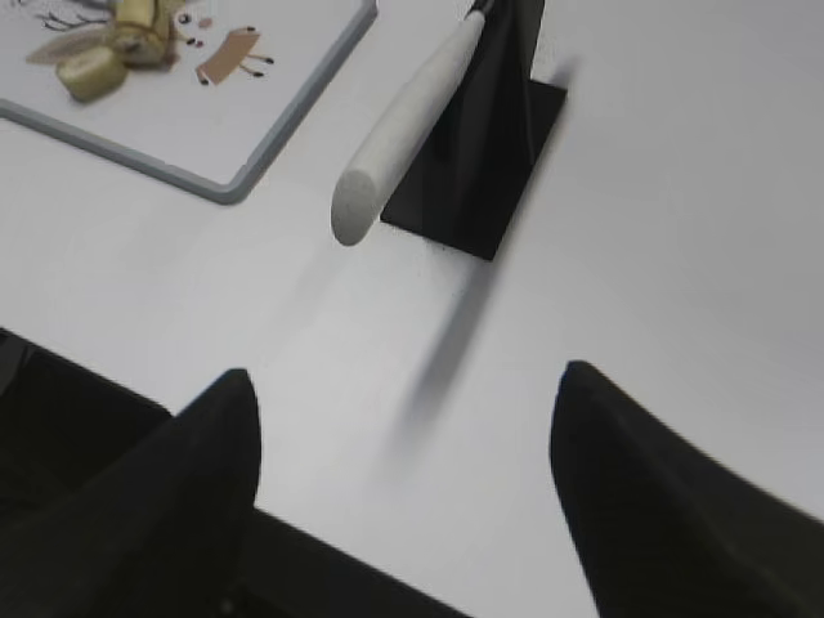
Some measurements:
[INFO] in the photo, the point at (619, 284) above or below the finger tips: Above.
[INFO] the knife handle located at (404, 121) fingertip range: 6.5 inches.
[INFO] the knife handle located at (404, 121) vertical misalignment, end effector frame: 1.1 inches up.
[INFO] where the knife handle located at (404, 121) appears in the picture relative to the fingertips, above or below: Above.
